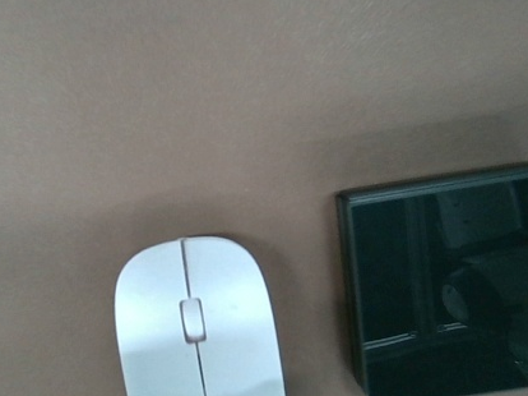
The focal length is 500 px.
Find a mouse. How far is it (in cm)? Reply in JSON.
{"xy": [195, 332], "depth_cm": 17.1}
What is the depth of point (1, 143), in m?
0.18
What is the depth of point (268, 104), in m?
0.18
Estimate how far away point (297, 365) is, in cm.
19.9
